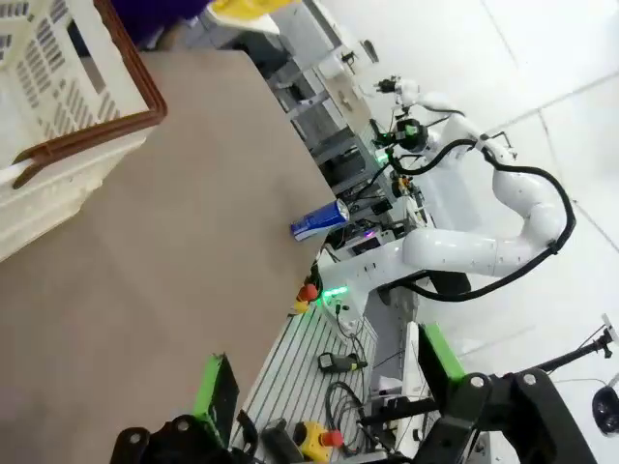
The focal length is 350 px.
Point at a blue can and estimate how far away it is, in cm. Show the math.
Position in the image: (334, 213)
Edge pixels: (292, 233), (346, 208)
Size in the image = √((346 − 292)² + (233 − 208)²) = 60 px
Actual size ≈ 13.2 cm
Depth = focal length × actual size / size in the image = 350 × 13.2 / 60 = 77.0 cm
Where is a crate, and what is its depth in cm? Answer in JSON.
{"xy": [75, 113], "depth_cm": 28.8}
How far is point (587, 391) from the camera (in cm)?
189.5
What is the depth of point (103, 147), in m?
0.221
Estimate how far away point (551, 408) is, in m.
0.073
